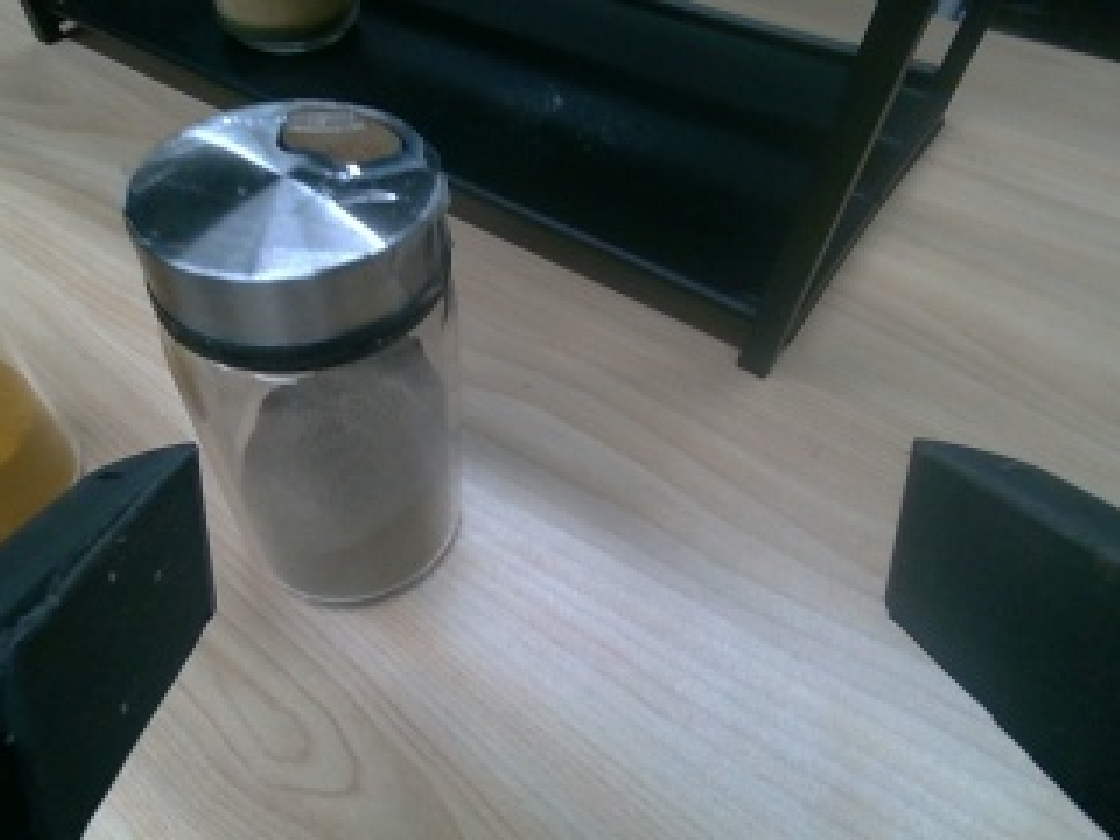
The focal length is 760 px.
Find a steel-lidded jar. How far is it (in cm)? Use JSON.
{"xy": [288, 201], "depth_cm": 14.0}
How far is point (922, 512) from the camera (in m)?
0.09
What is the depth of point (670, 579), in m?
0.21
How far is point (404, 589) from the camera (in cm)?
21.2
